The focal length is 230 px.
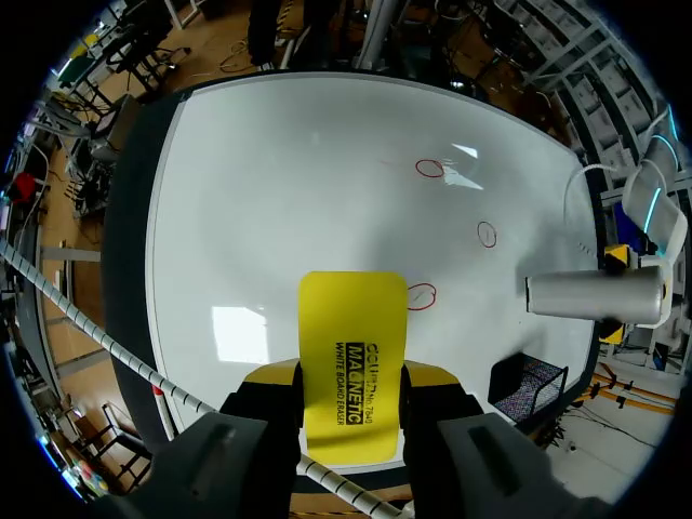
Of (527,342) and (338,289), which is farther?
(527,342)

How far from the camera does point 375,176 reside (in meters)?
0.245

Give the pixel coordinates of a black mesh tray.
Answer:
(527, 383)

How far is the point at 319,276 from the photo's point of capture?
97mm

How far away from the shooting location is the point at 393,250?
0.245m

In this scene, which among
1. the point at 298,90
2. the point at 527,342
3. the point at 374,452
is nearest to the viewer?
the point at 374,452

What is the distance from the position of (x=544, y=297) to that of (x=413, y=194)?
203 mm

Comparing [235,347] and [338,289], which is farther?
[235,347]

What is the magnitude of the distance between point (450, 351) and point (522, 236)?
8.01 inches

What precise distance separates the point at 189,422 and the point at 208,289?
0.216 metres

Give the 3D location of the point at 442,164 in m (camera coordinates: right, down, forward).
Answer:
(0.117, -0.129, 0.257)

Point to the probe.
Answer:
(589, 295)

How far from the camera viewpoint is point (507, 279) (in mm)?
265

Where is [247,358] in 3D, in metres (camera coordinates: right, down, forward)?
(-0.119, 0.106, 0.223)

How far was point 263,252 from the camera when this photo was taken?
0.751ft

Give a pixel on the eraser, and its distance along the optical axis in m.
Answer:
[351,373], 0.092 m

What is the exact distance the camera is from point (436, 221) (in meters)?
0.253

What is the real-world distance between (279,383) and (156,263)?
0.261 m

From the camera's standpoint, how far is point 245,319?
0.737 feet

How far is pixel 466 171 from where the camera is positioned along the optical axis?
0.261 metres
